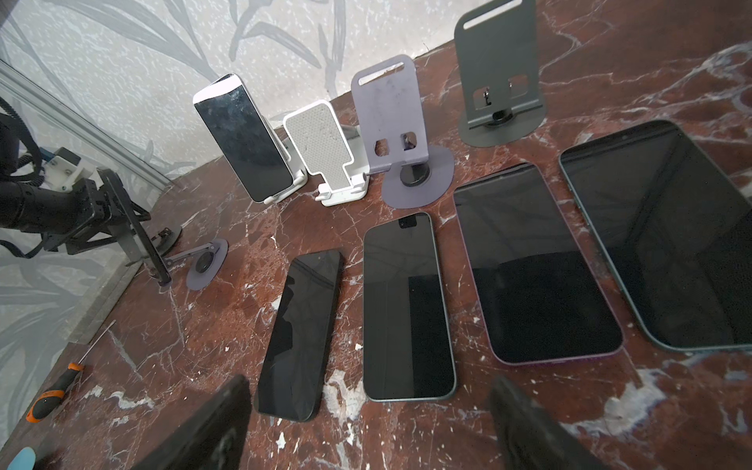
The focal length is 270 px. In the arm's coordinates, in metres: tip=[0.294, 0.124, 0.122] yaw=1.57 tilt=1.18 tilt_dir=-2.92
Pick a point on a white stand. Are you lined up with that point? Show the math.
White stand: pixel (300, 181)
Going straight down, the gripper lands at: (446, 417)
Gap right in the image ≈ -0.152 m
Gap up in the image ≈ 0.279 m
Image right, in the arm's axes = (cos(yaw), sin(yaw)) = (cos(1.57), sin(1.57)) = (0.001, 1.000)
Image up, in the arm's axes = (-sin(yaw), cos(yaw)) = (-1.000, 0.001)
Move = gap right × image right + gap up × image up = -0.152 × (0.001, 1.000) + 0.279 × (-1.000, 0.001) = (-0.279, -0.152) m
New position = tip + move = (0.294, 0.124) + (-0.279, -0.152) = (0.015, -0.028) m
Length of the move = √((-0.279)² + (-0.152)²) = 0.318 m
Lined up (within 0.02 m)? 0.318 ≥ 0.02, so no
